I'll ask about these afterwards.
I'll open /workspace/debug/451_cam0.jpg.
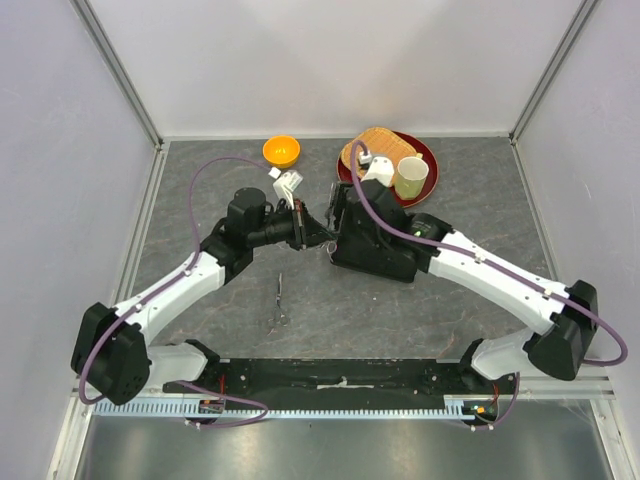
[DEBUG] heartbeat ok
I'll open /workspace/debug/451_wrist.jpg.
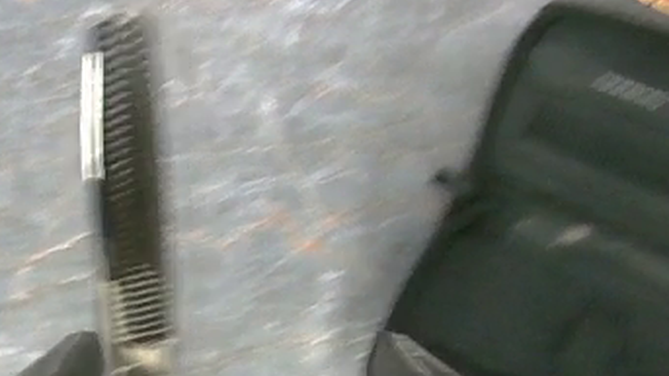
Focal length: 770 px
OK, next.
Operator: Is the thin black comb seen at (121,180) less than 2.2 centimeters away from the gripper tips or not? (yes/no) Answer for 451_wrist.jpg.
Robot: no
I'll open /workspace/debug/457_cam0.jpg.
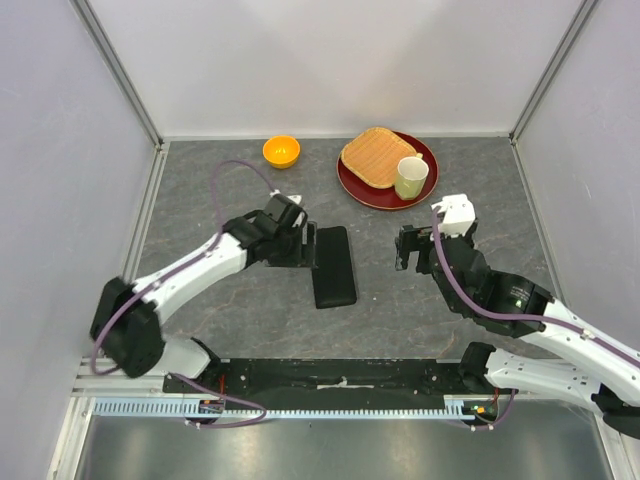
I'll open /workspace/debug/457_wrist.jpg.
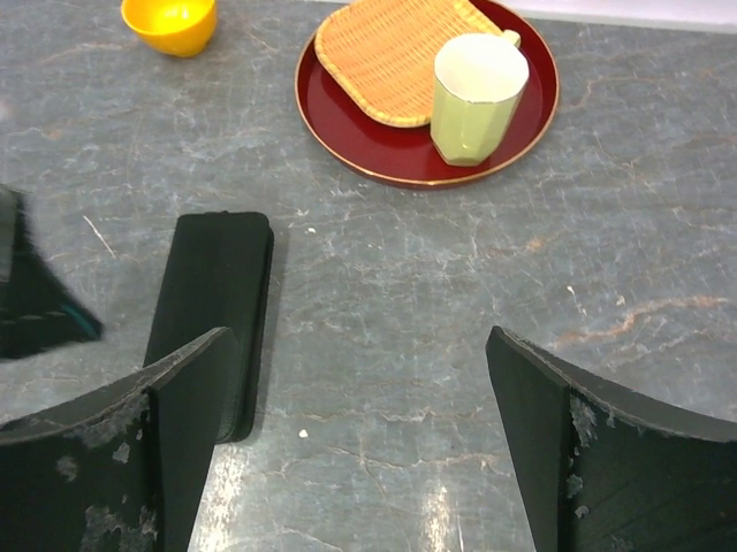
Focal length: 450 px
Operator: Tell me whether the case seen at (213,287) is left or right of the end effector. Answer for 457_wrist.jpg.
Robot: left
